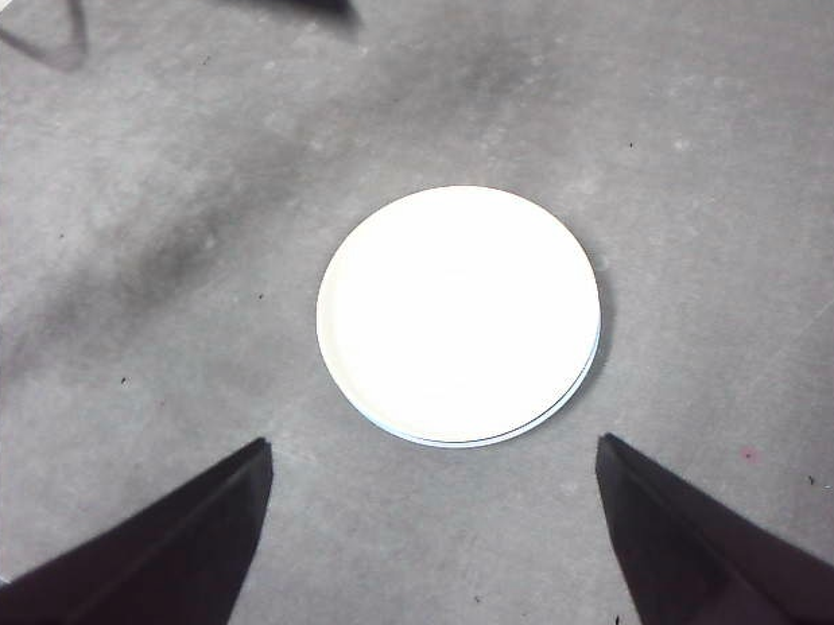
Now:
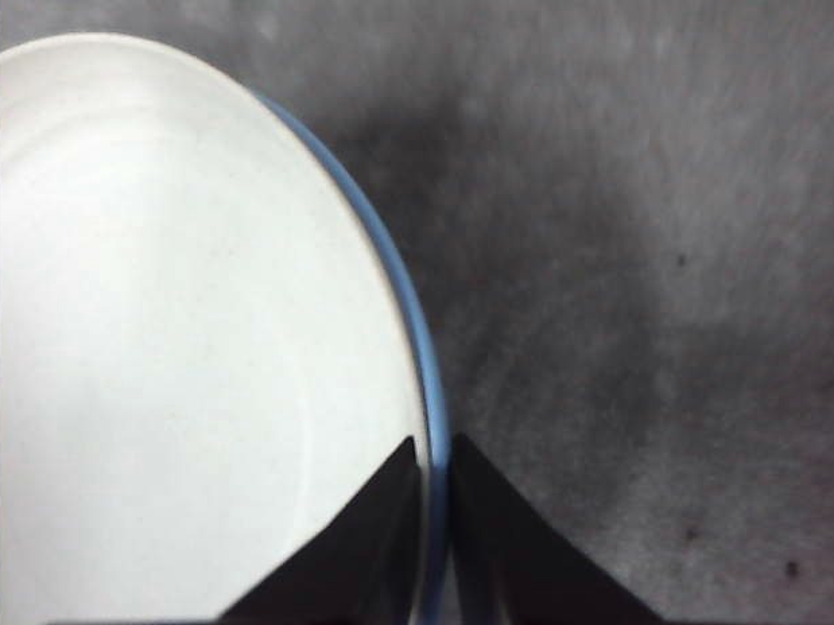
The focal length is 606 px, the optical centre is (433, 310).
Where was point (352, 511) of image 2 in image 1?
on the gripper
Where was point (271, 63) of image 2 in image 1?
[323, 160]
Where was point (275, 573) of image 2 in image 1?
on the gripper
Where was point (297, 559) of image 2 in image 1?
on the gripper
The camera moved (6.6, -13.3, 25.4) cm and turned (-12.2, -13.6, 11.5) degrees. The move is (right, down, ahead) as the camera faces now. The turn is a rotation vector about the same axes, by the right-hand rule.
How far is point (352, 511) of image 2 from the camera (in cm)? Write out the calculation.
Match in image 1: it moves with the camera, so can't triangulate
Depth by eye ≈ 9.1 cm
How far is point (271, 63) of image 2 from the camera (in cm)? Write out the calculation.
Match in image 1: (323, 160)
Lens distortion: small
With the camera's turn undone = (323, 160) rotated by (12.2, 13.6, -11.5) degrees = (422, 31)
Parallax in x = 422 - 271 = 151 px
Pixels from centre = 422 - 433 = -11 px
Depth = (focal length * move right - pixels from centre * move ahead) / parallax = (606 * 6.6 - (-11) * 25.4) / 151 = (3999.6 - (-279.4)) / 151 = 4279 / 151 = 28.3 cm
